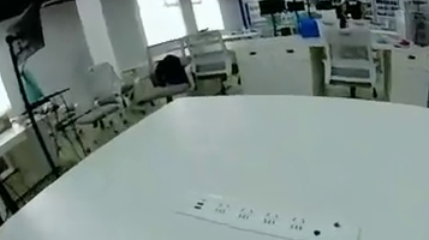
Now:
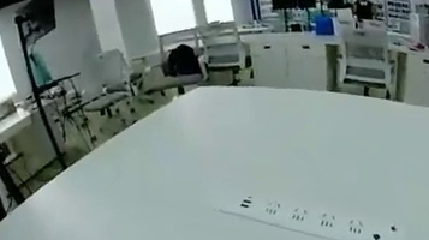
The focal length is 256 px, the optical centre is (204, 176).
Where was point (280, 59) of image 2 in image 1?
[266, 64]
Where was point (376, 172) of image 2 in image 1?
[331, 172]
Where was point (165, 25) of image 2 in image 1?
[155, 35]
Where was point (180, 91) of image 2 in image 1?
[168, 101]
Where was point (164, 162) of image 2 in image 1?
[137, 173]
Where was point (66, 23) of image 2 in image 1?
[55, 39]
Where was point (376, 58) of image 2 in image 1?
[362, 57]
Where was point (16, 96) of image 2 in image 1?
[11, 112]
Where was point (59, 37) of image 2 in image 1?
[48, 54]
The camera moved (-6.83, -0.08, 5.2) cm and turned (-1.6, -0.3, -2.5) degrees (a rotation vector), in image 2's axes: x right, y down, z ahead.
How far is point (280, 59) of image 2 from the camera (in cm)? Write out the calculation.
Match in image 1: (266, 64)
Lens distortion: too large to triangulate
Depth ≈ 228.4 cm
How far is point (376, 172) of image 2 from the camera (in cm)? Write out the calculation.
Match in image 1: (331, 172)
Lens distortion: too large to triangulate
Depth ≈ 38.1 cm
